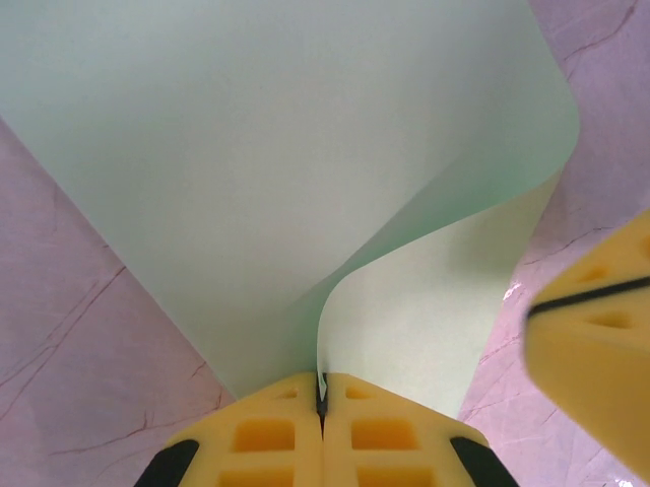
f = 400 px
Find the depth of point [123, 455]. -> 8.0cm
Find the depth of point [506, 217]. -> 10.2cm
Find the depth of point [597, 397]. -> 6.6cm
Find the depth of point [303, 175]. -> 7.9cm
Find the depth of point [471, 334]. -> 10.9cm
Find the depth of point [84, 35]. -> 6.0cm
